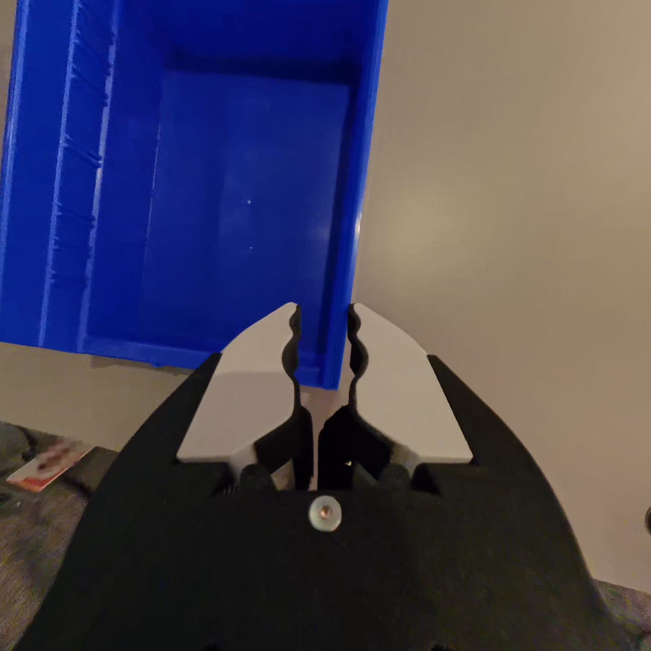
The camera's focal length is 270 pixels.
[INFO] farther item, the spot at (603, 342) vs the spot at (47, 342): The spot at (603, 342).
[INFO] camera depth of the spot at (245, 93): 25.1 centimeters.
[INFO] 3D dist the spot at (518, 436) to the spot at (603, 342): 10.7 centimeters.
[INFO] range the spot at (608, 322) to the spot at (47, 342): 43.6 centimeters.
[INFO] viewer distance to the spot at (518, 436): 23.7 centimeters.
[INFO] depth of the spot at (311, 280): 24.9 centimeters.
[INFO] the spot at (608, 322) depth (from camera): 23.0 centimeters.
[INFO] the spot at (605, 52) camera depth: 22.8 centimeters.
